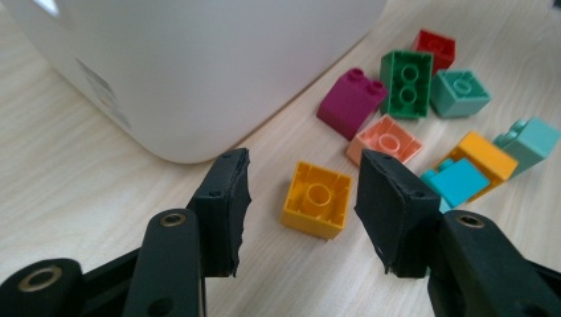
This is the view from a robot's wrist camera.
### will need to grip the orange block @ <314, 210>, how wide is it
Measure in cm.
3.2

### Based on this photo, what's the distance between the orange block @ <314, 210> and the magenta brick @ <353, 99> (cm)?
8.4

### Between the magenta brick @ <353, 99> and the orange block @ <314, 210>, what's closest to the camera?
orange block

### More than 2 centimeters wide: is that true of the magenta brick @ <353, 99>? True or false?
True.

